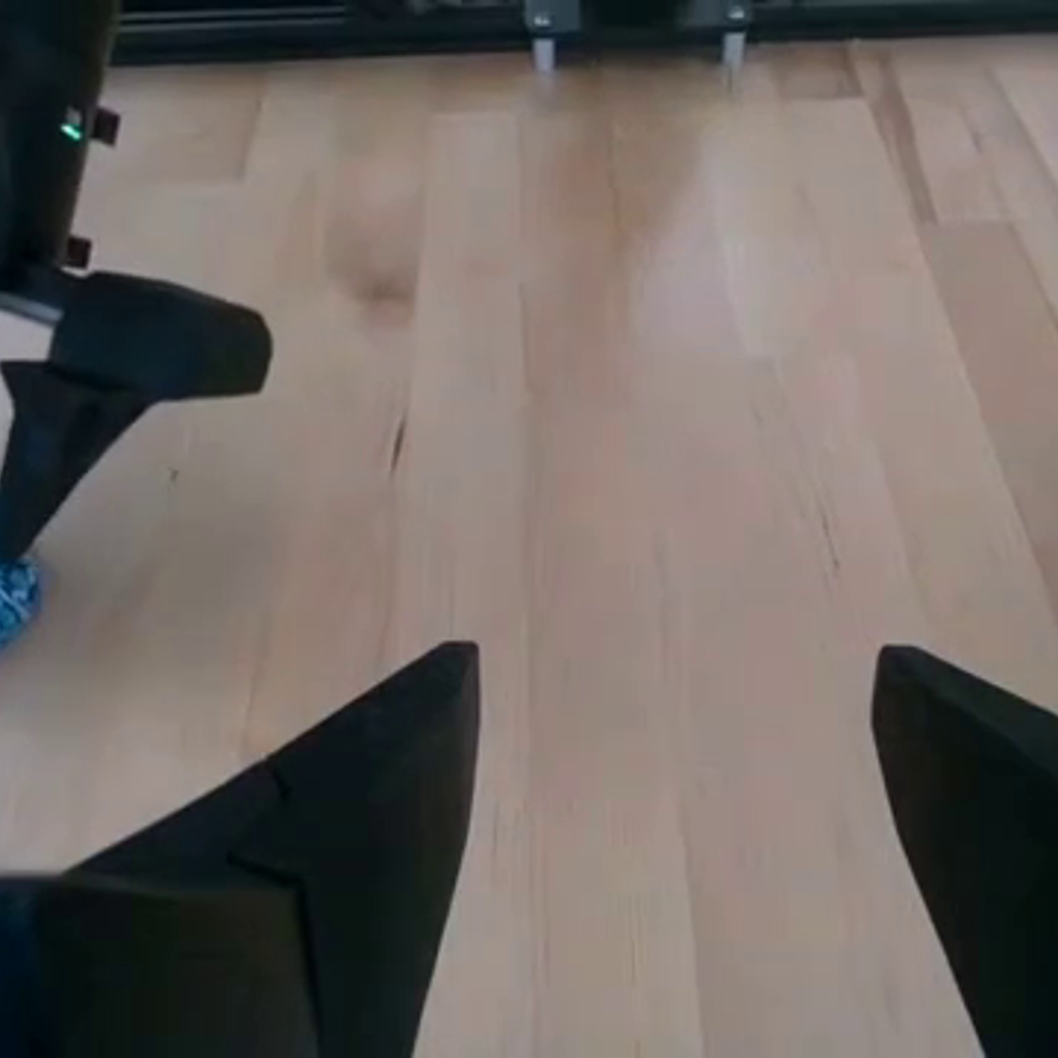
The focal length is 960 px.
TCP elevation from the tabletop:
7.8in
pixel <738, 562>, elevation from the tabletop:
0.0in
